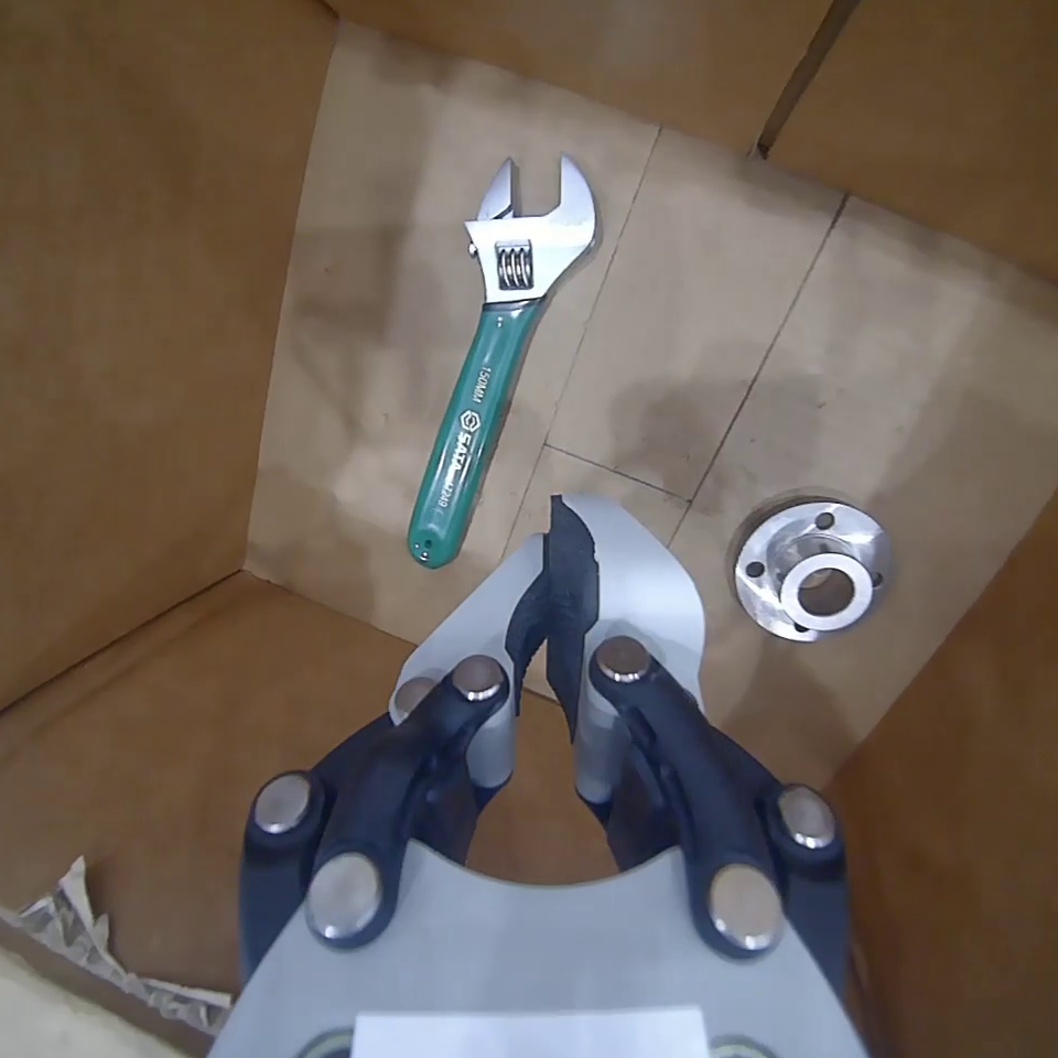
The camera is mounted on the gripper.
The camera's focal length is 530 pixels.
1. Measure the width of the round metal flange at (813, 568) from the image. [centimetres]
4.8 cm.
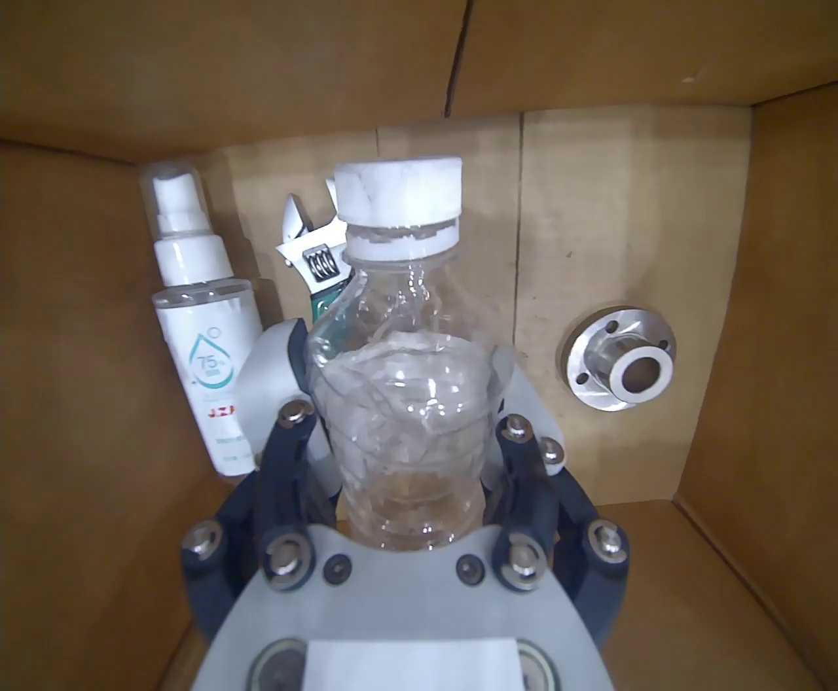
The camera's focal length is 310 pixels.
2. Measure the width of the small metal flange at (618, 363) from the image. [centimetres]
5.7 cm.
